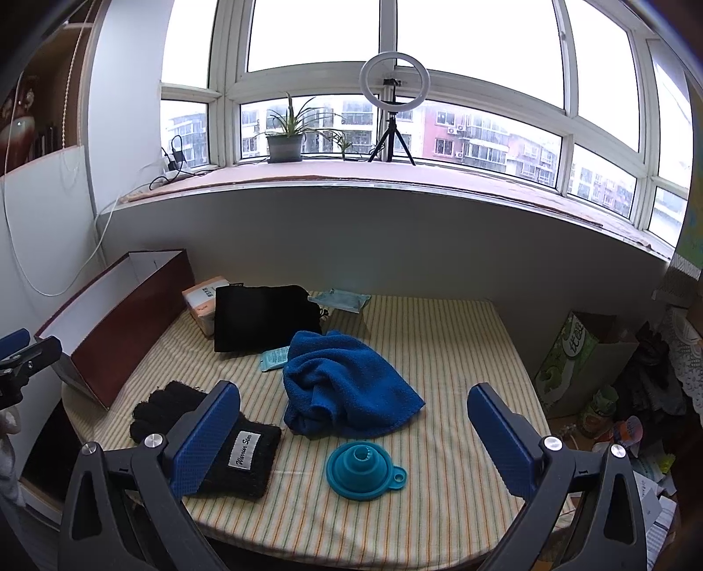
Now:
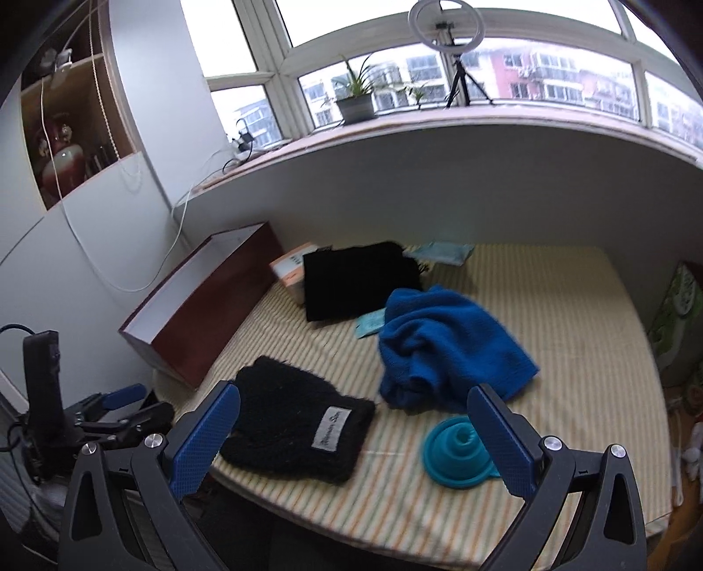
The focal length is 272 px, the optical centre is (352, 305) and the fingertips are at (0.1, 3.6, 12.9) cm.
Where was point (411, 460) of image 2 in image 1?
[316, 478]
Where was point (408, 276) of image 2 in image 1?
[311, 320]
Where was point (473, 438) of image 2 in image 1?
[370, 455]
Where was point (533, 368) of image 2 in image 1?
[419, 402]
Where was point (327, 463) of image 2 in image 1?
[243, 481]
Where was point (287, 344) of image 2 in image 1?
[196, 372]
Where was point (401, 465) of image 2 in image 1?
[308, 483]
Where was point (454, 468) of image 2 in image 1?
[357, 482]
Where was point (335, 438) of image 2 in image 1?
[248, 459]
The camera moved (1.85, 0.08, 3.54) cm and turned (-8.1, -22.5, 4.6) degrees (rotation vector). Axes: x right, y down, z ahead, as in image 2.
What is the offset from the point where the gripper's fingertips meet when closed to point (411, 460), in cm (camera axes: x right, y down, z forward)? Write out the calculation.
Same point in image 1: (316, 478)
Lens distortion: too large to triangulate
Depth by eye: about 19.1 cm
Right of the camera: about 4.8 cm
Down from the camera: about 12.6 cm
Offset = (right, down, depth) - fingertips = (4.8, 12.6, 19.1) - (0.1, 3.6, 12.9) = (4.7, 9.0, 6.2) cm
Would closing now pinch that exact spot? no
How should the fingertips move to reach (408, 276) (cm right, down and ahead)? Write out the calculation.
Same point in image 1: (311, 320)
Lens distortion: too large to triangulate
Depth by eye: about 32.9 cm
Right of the camera = (x - centre x) * depth / focal length = (408 - 352) * 32.9 / 272 = 6.8 cm
Down from the camera = (y - centre y) * depth / focal length = (276 - 305) * 32.9 / 272 = -3.5 cm
Offset = (right, down, depth) - fingertips = (6.8, -3.5, 32.9) - (0.1, 3.6, 12.9) = (6.7, -7.1, 20.0) cm
Would closing now pinch that exact spot? no
